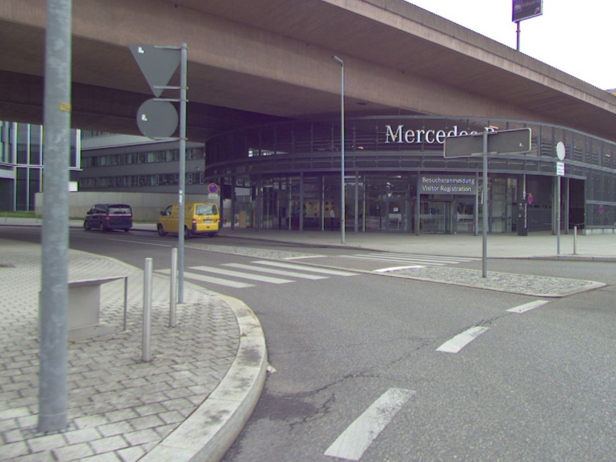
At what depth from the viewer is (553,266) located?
15.5 meters

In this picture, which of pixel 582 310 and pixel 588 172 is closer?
pixel 582 310

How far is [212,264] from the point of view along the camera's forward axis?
1472cm

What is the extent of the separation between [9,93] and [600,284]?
3319 cm

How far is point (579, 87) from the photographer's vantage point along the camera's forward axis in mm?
41946

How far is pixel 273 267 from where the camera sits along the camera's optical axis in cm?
1414

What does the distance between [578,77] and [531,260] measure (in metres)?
30.7

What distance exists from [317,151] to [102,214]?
14895mm

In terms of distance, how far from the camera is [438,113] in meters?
36.4

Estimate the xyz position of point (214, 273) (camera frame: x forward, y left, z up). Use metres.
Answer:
(12.98, 2.25, -0.97)

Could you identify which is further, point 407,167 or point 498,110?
point 498,110

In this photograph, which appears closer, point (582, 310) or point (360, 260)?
point (582, 310)

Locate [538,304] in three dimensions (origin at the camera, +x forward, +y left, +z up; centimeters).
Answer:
(904, -375, -115)

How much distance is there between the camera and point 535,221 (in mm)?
42965

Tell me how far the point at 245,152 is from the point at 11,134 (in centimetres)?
4354

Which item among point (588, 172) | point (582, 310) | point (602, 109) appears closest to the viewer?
point (582, 310)

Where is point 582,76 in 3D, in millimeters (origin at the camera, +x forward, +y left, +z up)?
(42302, -21157, 11508)

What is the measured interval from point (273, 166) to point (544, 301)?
92.8 feet

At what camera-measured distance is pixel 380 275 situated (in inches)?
496

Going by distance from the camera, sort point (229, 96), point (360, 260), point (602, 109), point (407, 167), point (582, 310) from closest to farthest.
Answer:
1. point (582, 310)
2. point (360, 260)
3. point (229, 96)
4. point (407, 167)
5. point (602, 109)

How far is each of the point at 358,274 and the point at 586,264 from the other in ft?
23.8

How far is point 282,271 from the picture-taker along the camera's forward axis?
13.2 metres

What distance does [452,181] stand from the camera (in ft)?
115
